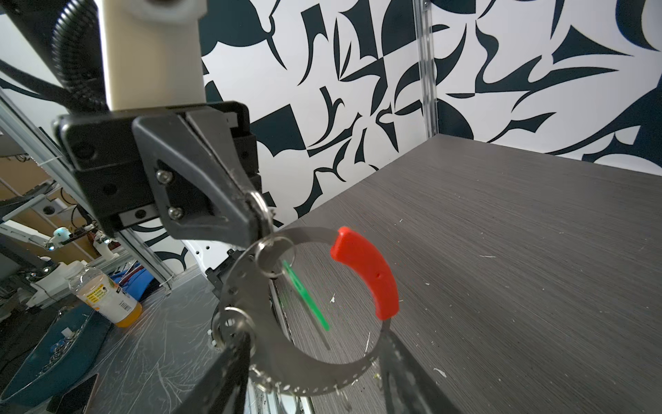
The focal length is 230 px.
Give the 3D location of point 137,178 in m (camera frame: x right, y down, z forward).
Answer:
(-0.099, -0.016, 0.129)

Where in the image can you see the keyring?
[243, 285]

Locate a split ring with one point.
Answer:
[258,259]

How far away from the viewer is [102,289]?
576 millimetres

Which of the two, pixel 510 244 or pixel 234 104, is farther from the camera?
pixel 510 244

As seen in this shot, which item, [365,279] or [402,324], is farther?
[402,324]

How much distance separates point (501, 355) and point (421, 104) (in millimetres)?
764

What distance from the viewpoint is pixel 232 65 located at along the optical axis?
58.6 cm

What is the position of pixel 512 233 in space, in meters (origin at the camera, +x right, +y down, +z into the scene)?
(0.368, 0.041, 0.433)

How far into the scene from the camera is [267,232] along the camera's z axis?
3.90 inches

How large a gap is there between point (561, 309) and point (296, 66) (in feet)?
2.344

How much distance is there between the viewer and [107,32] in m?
0.102

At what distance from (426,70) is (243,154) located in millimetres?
829

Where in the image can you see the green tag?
(304, 297)

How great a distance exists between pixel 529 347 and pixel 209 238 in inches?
16.09

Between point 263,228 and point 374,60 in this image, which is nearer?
point 263,228

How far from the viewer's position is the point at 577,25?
0.452 m

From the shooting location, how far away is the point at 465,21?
620 millimetres

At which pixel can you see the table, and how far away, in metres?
(502,233), 0.440 metres

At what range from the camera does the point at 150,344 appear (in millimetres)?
543

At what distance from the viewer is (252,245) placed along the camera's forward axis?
9.8cm
